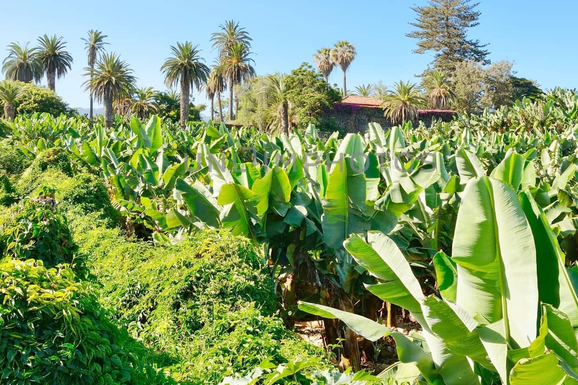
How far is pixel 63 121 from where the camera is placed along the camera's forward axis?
22.1 metres

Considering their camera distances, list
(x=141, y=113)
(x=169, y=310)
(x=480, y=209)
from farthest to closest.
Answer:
(x=141, y=113) > (x=169, y=310) > (x=480, y=209)

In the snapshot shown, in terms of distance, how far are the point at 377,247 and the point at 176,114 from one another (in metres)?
53.8

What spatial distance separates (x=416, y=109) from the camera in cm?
4606

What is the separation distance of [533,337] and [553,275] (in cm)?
34

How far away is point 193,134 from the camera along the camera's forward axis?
57.7 ft

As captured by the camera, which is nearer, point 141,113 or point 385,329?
point 385,329

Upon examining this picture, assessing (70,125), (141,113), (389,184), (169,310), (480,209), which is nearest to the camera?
(480,209)

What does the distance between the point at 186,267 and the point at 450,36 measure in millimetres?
59448

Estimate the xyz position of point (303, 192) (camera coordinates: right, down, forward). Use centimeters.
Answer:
(16, 0, 572)

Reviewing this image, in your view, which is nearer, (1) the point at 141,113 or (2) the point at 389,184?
(2) the point at 389,184

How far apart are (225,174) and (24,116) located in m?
27.3

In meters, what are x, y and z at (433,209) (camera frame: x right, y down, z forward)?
(1.56, 0.18, 5.46)

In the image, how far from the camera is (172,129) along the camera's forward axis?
2278 centimetres

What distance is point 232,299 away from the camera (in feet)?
15.2

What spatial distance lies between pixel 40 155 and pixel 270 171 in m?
11.3

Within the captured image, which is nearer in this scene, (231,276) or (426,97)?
(231,276)

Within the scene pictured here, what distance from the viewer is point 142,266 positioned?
210 inches

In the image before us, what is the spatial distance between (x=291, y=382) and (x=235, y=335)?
93cm

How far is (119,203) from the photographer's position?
1023cm

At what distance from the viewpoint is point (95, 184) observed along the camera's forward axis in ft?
34.2

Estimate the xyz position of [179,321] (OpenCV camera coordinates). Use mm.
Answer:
(-912, 1072, 4355)

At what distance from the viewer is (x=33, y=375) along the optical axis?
2.33 m
